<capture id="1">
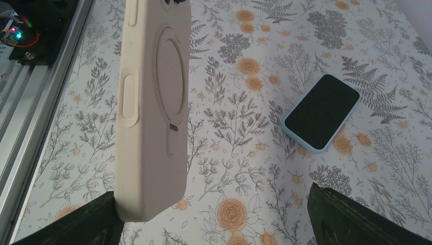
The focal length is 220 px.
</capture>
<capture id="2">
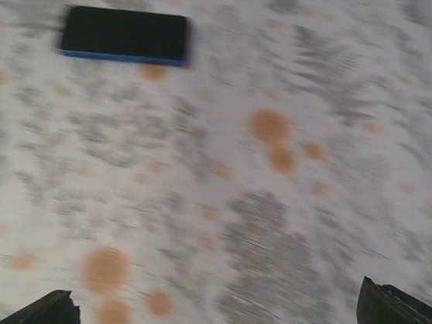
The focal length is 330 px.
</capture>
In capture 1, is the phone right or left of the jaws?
Right

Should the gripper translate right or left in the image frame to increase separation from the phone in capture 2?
Right

